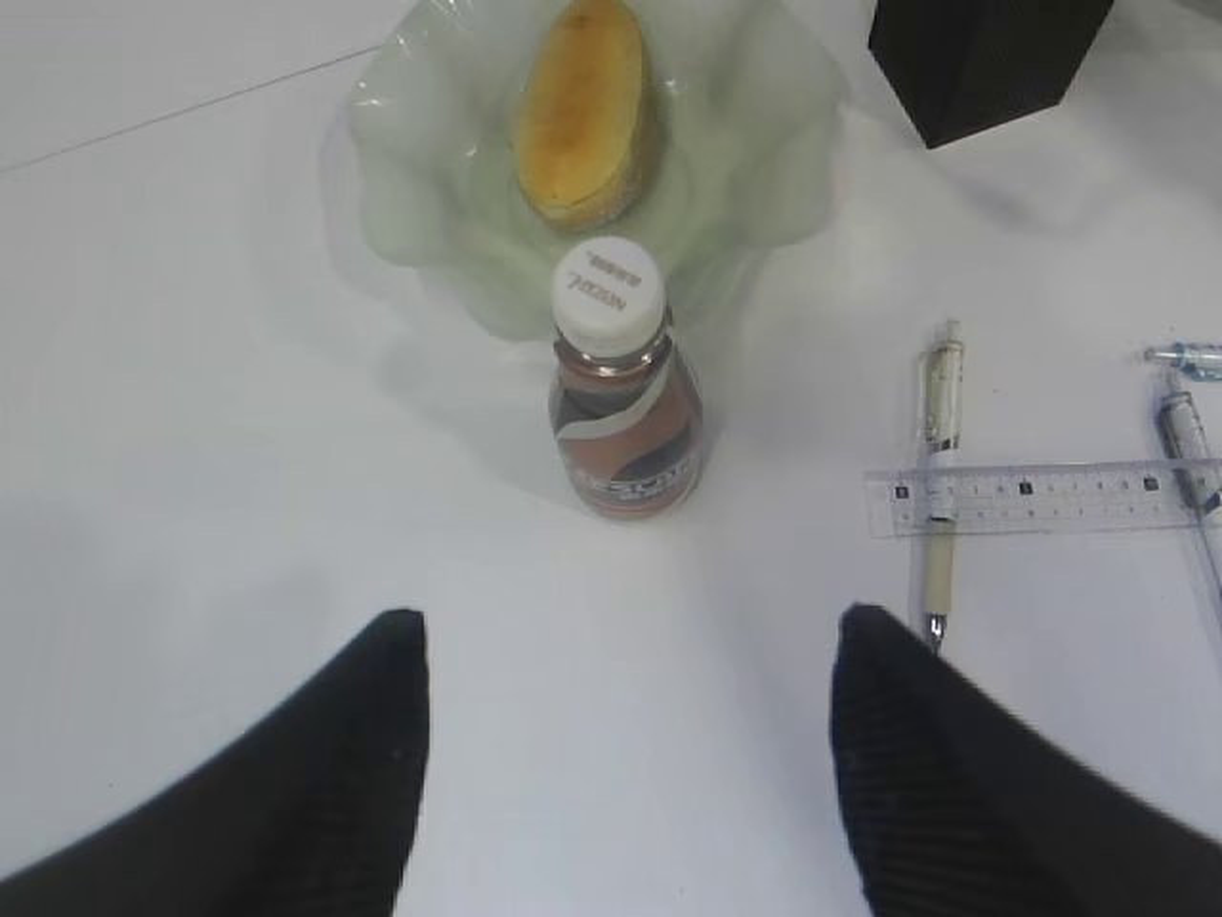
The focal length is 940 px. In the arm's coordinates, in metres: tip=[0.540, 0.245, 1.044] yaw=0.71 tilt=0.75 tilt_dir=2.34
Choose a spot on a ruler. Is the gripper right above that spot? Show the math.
Ruler: pixel (1114, 495)
Going straight down, the gripper lands at: (655, 760)
Error right in the image: about 0.190 m
Error up in the image: about 0.106 m
Image right, in the arm's axes = (cos(yaw), sin(yaw)) = (cos(0.71), sin(0.71)) = (0.758, 0.652)
Image up, in the arm's axes = (-sin(yaw), cos(yaw)) = (-0.652, 0.758)
Move = error right * image right + error up * image up = 0.190 * (0.758, 0.652) + 0.106 * (-0.652, 0.758) = (0.075, 0.204) m
New position = tip + move = (0.540, 0.245) + (0.075, 0.204) = (0.615, 0.449) m
Distance to move = sqrt(0.075^2 + 0.204^2) = 0.217 m
Lined up (within 0.02 m)? 0.217 >= 0.02, so no
